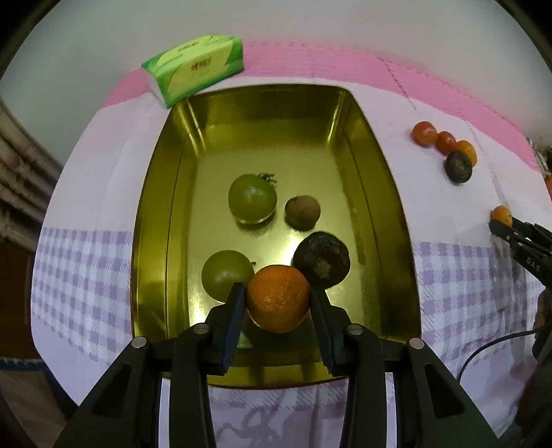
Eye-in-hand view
From the viewpoint of this photo, pixel (430,268) is 0.151 m away.
In this image, the depth of pixel (171,155) is roughly 0.167 m.
The depth of pixel (306,335) is 0.141 m.
Relative to the camera, pixel (98,217) sits at a depth of 0.175 m.
Pixel (199,324) sits 0.077 m from the camera.
Between pixel (216,329) and pixel (357,285), the one that comes first in depth is pixel (216,329).
Straight-line distance, pixel (216,329) to pixel (306,335): 0.086 m.
